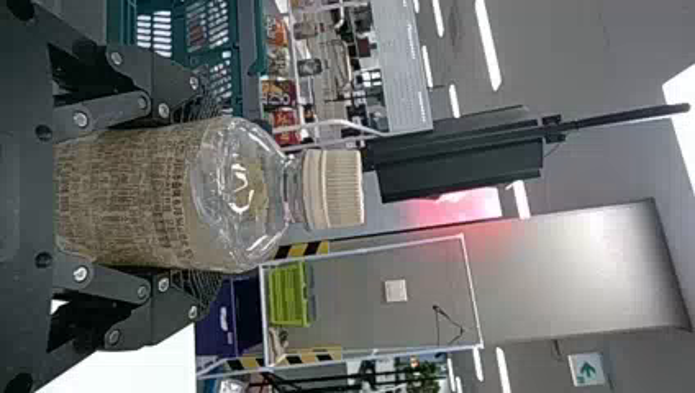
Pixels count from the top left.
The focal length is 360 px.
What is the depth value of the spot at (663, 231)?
Approx. 1.99 m
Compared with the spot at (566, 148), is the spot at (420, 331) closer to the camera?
Yes
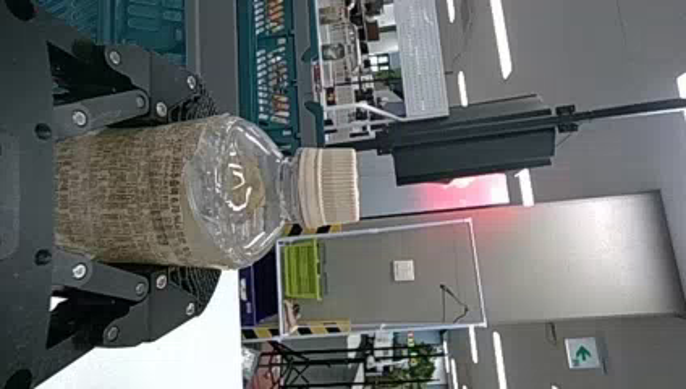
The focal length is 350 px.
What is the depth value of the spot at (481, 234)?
Approx. 2.17 m
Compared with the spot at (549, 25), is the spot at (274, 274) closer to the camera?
Yes
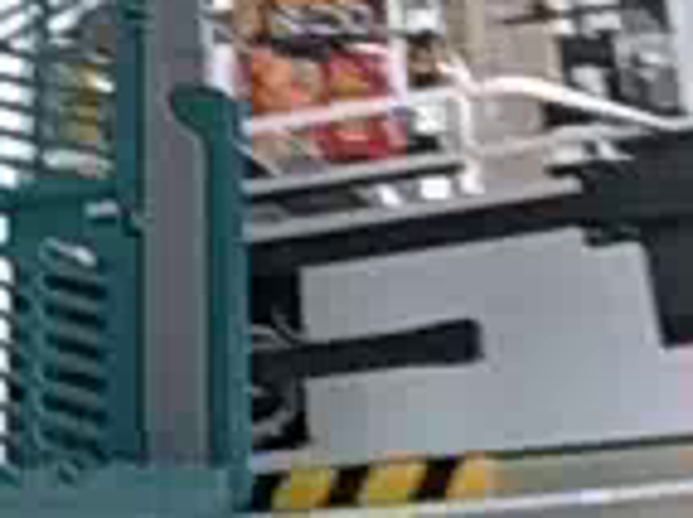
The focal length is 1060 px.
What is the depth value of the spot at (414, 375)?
Approx. 2.23 m
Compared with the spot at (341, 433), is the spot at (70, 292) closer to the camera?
Yes
